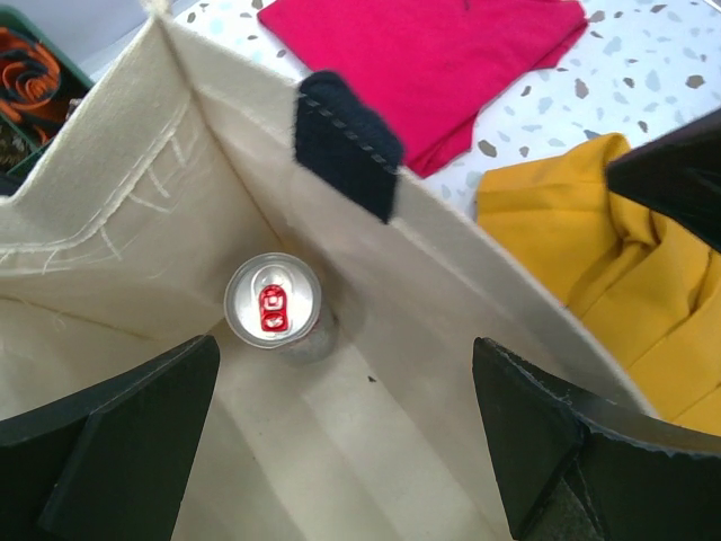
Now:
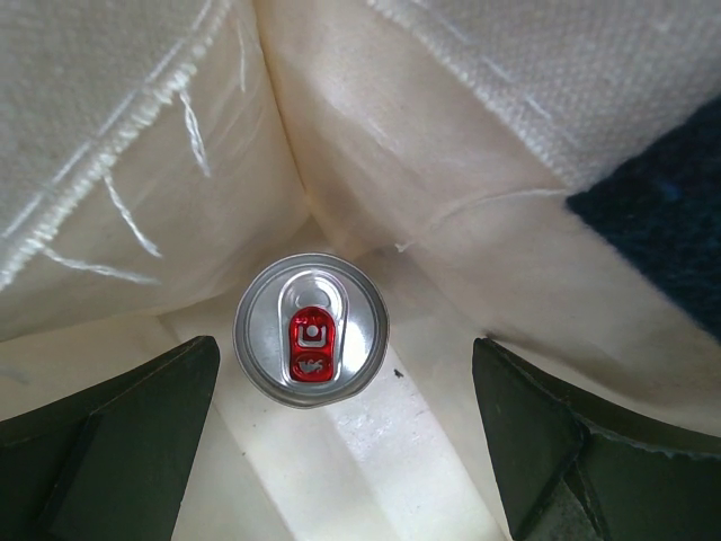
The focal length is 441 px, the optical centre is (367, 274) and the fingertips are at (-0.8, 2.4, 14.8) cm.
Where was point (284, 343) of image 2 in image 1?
[257, 309]
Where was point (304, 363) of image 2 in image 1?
[270, 320]
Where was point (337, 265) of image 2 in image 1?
[286, 259]
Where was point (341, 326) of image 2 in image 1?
[290, 295]
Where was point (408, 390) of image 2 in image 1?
[382, 393]
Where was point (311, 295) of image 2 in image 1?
[272, 279]
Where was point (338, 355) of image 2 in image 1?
[291, 315]
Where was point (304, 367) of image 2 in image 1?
[270, 323]
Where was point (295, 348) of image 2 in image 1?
[263, 311]
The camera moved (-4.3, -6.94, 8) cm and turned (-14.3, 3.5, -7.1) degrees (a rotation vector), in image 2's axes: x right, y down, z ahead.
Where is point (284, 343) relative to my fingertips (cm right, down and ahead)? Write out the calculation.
Same point in image 1: (257, 309)
Lens distortion: small
Corrected for the turn = (257, 309) rotated by (14.3, -3.5, 7.1) degrees = (229, 182)
Shift in y = 182 - 343 = -161 px
Pixels from centre = 182 - 274 = -92 px
Depth = (focal length × move down - pixels from centre × move ahead) / shift = (441 × (-6.94) - (-92) × 8) / (-161) = (-3060.54 - (-736)) / (-161) = -2324.54 / (-161) = 14.4 cm
Right of the camera = (x - centre x) × depth / focal length = (284 - 367) × 14.4 / 441 = -2.7 cm
Down from the camera = (y - centre y) × depth / focal length = (343 - 274) × 14.4 / 441 = 2.3 cm
From the fingertips = (right, down, depth) - fingertips = (-2.7, 2.3, 14.4) - (-0.8, 2.4, 14.8) = (-1.9, -0.1, -0.4) cm
Between the fingers? yes
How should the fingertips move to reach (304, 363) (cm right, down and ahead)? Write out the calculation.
Same point in image 1: (270, 320)
Lens distortion: small
Corrected for the turn = (270, 320) rotated by (14.3, -3.5, 7.1) degrees = (242, 195)
Shift in y = 195 - 363 = -168 px
Pixels from centre = 195 - 274 = -79 px
Depth = (focal length × move down - pixels from centre × move ahead) / shift = (441 × (-6.94) - (-79) × 8) / (-168) = (-3060.54 - (-632)) / (-168) = -2428.54 / (-168) = 14.5 cm
Right of the camera = (x - centre x) × depth / focal length = (304 - 367) × 14.5 / 441 = -2.1 cm
Down from the camera = (y - centre y) × depth / focal length = (363 - 274) × 14.5 / 441 = 2.9 cm
From the fingertips = (right, down, depth) - fingertips = (-2.1, 2.9, 14.5) - (-0.8, 2.4, 14.8) = (-1.3, 0.5, -0.3) cm
Between the fingers? yes
